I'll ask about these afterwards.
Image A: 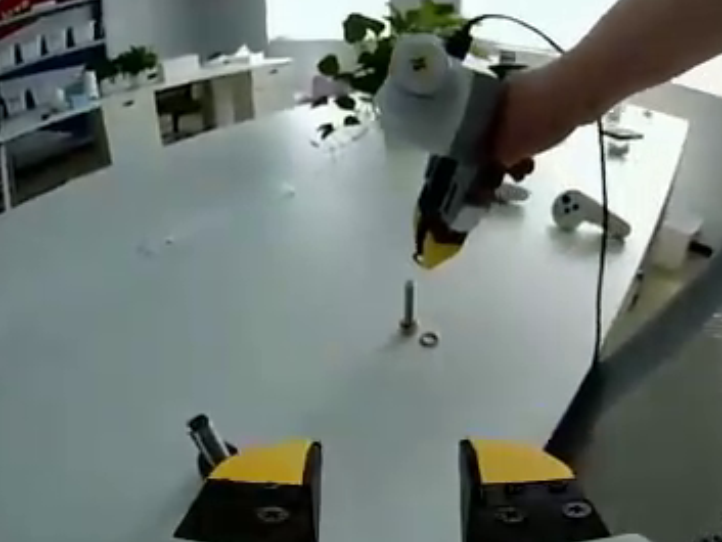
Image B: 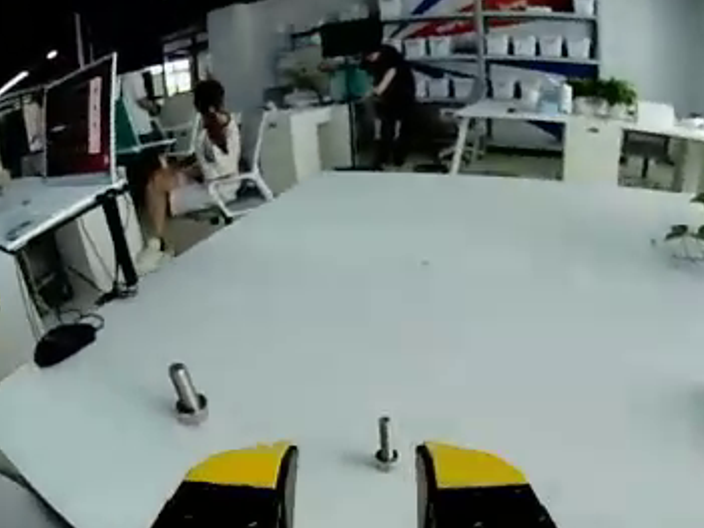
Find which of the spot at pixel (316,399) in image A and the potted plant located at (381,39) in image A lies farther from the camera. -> potted plant located at (381,39) in image A
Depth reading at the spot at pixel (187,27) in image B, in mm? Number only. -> 5885
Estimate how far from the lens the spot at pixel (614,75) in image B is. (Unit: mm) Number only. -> 4247
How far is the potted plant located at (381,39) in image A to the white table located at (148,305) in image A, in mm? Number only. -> 813
